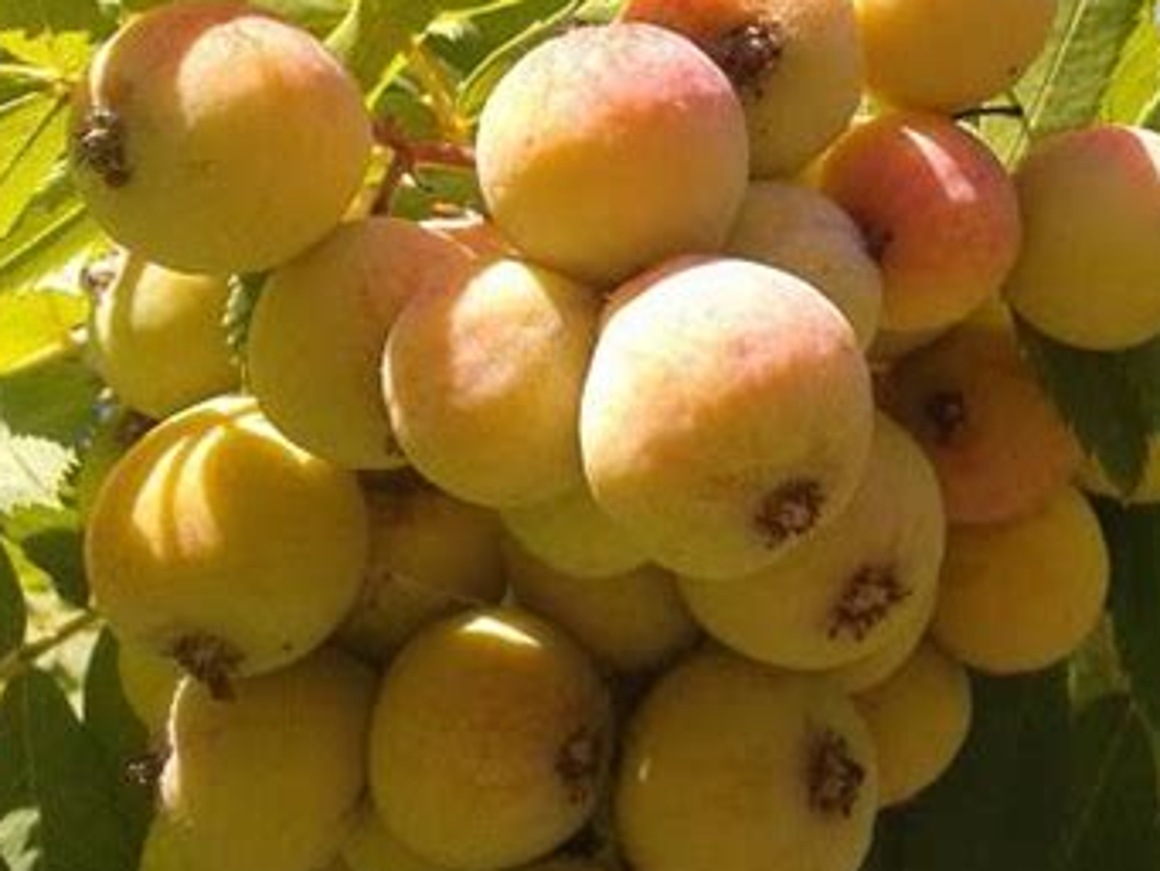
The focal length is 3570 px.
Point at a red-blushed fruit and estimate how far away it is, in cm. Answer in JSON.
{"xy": [726, 416], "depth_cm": 29.4}
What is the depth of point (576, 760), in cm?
32.9
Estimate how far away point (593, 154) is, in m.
0.31
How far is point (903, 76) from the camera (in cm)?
34.8
